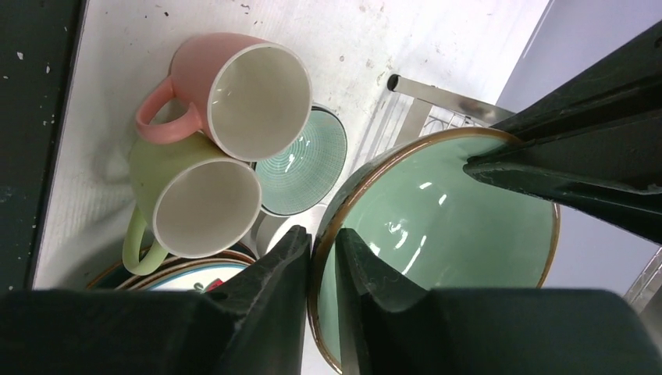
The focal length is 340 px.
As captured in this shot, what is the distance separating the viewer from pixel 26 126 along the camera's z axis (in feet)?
0.762

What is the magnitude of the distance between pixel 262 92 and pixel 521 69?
667mm

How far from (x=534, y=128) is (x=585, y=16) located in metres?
0.745

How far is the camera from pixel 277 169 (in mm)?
343

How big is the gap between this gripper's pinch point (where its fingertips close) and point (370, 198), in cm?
2.5

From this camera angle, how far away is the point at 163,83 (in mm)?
258

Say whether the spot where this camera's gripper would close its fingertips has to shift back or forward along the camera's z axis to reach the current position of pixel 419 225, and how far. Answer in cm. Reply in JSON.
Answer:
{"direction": "forward", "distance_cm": 2.4}

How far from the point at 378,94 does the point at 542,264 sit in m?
0.341

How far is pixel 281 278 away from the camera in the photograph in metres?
0.084

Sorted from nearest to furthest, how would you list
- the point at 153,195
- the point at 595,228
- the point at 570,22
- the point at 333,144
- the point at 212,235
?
the point at 153,195, the point at 212,235, the point at 333,144, the point at 595,228, the point at 570,22

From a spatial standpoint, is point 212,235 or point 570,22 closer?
point 212,235

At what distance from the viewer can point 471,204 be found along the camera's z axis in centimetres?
16.7

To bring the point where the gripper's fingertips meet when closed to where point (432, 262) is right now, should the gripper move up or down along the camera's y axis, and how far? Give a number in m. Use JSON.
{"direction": "down", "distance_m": 0.022}

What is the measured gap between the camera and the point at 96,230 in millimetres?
295

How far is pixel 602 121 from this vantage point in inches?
4.15

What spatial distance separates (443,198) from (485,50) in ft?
1.754

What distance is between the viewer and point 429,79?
20.52 inches

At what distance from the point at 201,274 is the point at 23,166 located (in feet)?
0.524

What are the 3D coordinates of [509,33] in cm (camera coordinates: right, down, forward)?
(33.2, -28.3, 61.6)

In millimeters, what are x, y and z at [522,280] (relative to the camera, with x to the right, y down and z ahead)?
(96, 46, 166)

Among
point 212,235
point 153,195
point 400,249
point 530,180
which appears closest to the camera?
point 530,180

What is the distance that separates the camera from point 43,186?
25.5cm

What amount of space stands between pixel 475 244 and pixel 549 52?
707 mm

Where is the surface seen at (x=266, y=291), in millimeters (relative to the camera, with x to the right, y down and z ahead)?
(-14, 23, 74)

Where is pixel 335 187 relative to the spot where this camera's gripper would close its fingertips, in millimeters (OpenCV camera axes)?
(13, -18, 335)

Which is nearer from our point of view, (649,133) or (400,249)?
(649,133)
